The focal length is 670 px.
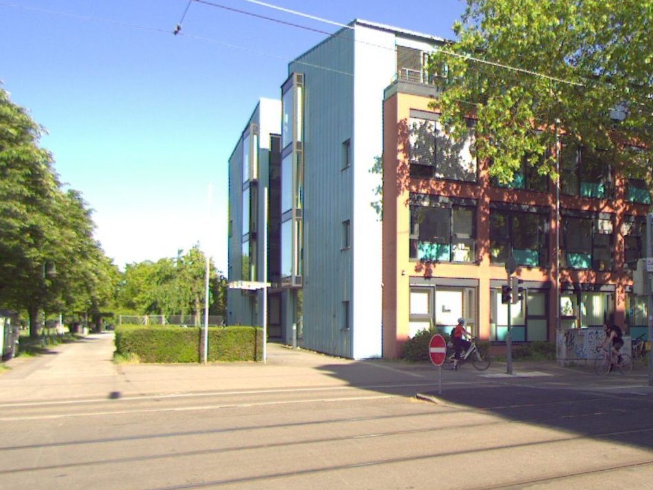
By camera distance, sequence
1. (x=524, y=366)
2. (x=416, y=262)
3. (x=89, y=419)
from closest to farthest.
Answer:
(x=89, y=419)
(x=524, y=366)
(x=416, y=262)

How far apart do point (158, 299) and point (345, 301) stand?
26985 millimetres

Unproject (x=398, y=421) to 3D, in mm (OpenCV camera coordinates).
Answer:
(1012, 2386, 9321)

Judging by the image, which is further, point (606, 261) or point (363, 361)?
point (606, 261)

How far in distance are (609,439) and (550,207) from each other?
22988 millimetres

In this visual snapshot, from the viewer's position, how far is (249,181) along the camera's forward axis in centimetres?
4321

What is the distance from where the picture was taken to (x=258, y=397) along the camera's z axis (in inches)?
538

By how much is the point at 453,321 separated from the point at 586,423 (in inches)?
549

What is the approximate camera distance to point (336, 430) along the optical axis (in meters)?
8.64

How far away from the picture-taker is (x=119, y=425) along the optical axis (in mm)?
9617

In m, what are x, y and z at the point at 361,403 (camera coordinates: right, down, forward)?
(0.62, 2.68, 11.77)

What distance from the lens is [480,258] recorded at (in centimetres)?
2770

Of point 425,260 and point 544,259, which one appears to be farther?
point 544,259

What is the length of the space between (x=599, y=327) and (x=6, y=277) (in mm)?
28238

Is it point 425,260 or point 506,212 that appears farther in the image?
point 506,212

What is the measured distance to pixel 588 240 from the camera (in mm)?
29971

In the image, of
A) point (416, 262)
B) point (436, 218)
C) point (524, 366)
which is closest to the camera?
point (524, 366)

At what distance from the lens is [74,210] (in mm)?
39132

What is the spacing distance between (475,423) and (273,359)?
52.5ft

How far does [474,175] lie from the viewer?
28.0 m

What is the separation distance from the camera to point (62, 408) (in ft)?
41.2

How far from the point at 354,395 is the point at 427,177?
1536cm

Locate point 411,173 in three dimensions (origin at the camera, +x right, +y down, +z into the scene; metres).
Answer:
(3.44, -2.74, 27.05)
